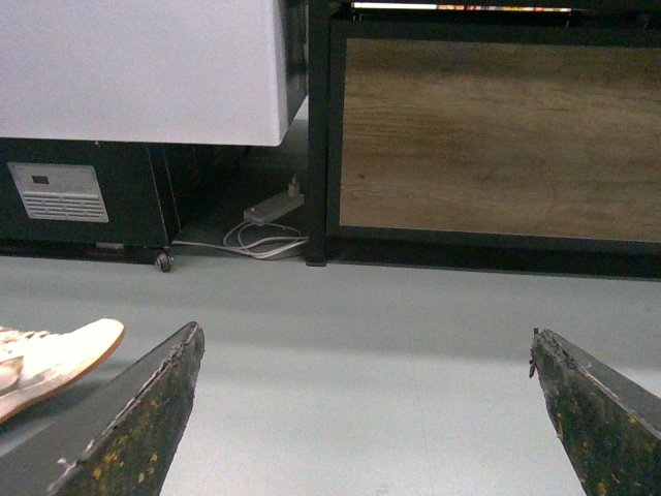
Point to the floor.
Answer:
(363, 352)

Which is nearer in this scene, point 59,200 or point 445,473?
point 445,473

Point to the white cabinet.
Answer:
[134,71]

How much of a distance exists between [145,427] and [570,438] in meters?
0.09

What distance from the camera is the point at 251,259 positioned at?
3.510ft

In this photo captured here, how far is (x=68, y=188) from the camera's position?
3.116 ft

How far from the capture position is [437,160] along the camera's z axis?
93.7cm

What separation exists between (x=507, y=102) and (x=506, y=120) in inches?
1.45

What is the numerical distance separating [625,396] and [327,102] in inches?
34.73

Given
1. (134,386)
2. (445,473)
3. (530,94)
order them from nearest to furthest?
(134,386) → (445,473) → (530,94)

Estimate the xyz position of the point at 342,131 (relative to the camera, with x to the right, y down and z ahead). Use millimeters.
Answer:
(28, -268, 912)

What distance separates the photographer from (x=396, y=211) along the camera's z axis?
39.67 inches

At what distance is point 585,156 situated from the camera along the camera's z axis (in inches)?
35.78

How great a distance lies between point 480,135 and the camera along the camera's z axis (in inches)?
35.48

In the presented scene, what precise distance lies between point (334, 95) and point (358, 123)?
81mm

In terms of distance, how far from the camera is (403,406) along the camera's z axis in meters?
0.70

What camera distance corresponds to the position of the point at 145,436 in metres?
0.07

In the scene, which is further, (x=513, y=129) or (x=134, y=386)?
(x=513, y=129)

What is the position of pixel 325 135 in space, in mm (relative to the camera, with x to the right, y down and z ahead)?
(-9, -260, 915)
